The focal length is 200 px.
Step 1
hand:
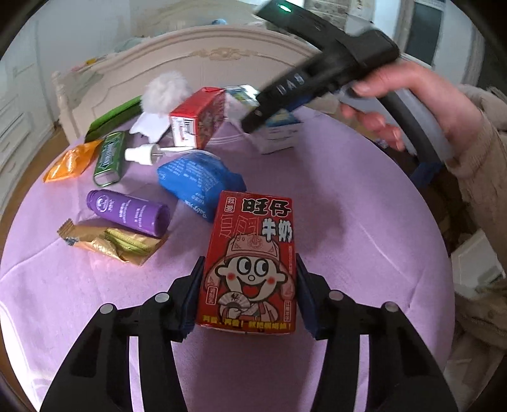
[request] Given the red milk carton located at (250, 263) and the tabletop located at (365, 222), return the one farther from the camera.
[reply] The tabletop.
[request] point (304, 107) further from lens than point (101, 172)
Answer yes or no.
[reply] Yes.
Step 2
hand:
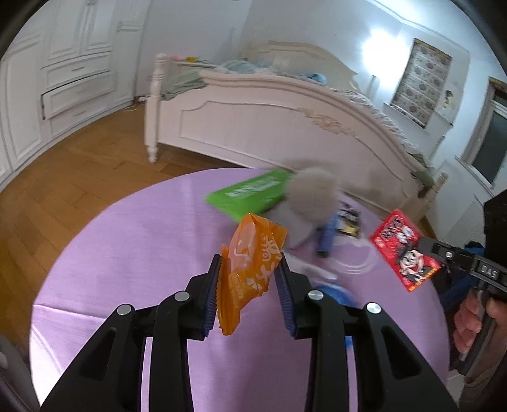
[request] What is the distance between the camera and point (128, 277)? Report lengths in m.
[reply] Approximately 0.138 m.
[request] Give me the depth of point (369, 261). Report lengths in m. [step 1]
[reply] Approximately 0.142 m.
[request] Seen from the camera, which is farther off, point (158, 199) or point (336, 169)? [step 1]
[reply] Point (336, 169).
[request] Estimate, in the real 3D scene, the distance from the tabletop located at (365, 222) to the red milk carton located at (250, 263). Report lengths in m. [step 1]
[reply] Approximately 0.130 m.
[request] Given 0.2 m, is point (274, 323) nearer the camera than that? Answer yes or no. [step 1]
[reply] Yes.
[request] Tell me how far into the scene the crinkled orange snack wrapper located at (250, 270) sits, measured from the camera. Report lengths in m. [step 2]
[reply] Approximately 0.095 m.
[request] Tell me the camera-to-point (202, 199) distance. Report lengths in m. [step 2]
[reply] Approximately 0.228 m.
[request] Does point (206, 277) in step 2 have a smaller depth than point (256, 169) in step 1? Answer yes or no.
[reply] Yes.
